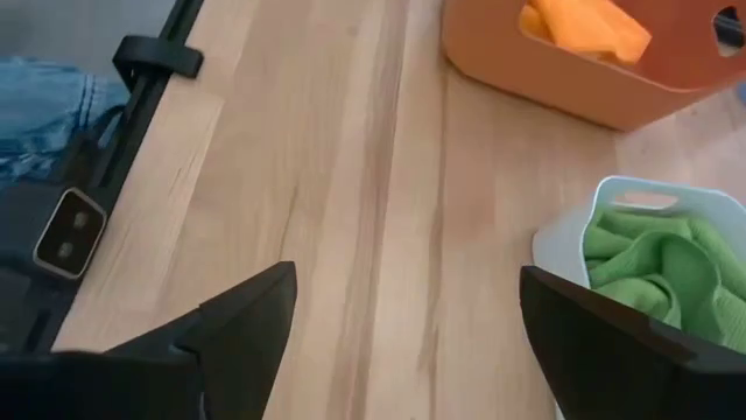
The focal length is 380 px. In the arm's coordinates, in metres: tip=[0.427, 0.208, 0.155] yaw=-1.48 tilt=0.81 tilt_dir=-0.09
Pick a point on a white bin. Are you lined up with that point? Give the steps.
White bin: pixel (711, 204)
Going straight down, the gripper lands at: (347, 337)
Offset right in the picture ≈ 0.264 m
Offset up in the picture ≈ 0.094 m
Picture right, in the arm's axes = (cos(yaw), sin(yaw)) = (cos(-1.48), sin(-1.48)) = (0.091, -0.996)
Picture up, in the arm's axes = (-sin(yaw), cos(yaw)) = (0.996, 0.091)
Move = offset right * picture right + offset up * picture up = 0.264 * (0.091, -0.996) + 0.094 * (0.996, 0.091) = (0.118, -0.254) m
New position = tip + move = (0.427, 0.208) + (0.118, -0.254) = (0.545, -0.046) m
Distance to move = sqrt(0.118^2 + (-0.254)^2) = 0.280 m
Lined up (within 0.02 m)? 0.280 >= 0.02, so no
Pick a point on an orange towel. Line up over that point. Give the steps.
Orange towel: pixel (589, 27)
Going straight down, the gripper lands at: (347, 337)
Offset right in the picture ≈ 0.204 m
Offset up in the picture ≈ 0.267 m
Picture right, in the arm's axes = (cos(yaw), sin(yaw)) = (cos(-1.48), sin(-1.48)) = (0.091, -0.996)
Picture up, in the arm's axes = (-sin(yaw), cos(yaw)) = (0.996, 0.091)
Move = offset right * picture right + offset up * picture up = 0.204 * (0.091, -0.996) + 0.267 * (0.996, 0.091) = (0.284, -0.179) m
New position = tip + move = (0.427, 0.208) + (0.284, -0.179) = (0.711, 0.029) m
Distance to move = sqrt(0.284^2 + (-0.179)^2) = 0.336 m
Lined up to begin with (within 0.02 m)? 0.336 >= 0.02, so no
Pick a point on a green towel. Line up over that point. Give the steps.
Green towel: pixel (667, 268)
Going straight down, the gripper lands at: (347, 337)
Offset right in the picture ≈ 0.202 m
Offset up in the picture ≈ 0.041 m
Picture right, in the arm's axes = (cos(yaw), sin(yaw)) = (cos(-1.48), sin(-1.48)) = (0.091, -0.996)
Picture up, in the arm's axes = (-sin(yaw), cos(yaw)) = (0.996, 0.091)
Move = offset right * picture right + offset up * picture up = 0.202 * (0.091, -0.996) + 0.041 * (0.996, 0.091) = (0.059, -0.197) m
New position = tip + move = (0.427, 0.208) + (0.059, -0.197) = (0.486, 0.011) m
Distance to move = sqrt(0.059^2 + (-0.197)^2) = 0.206 m
Lined up to begin with (within 0.02 m)? 0.206 >= 0.02, so no
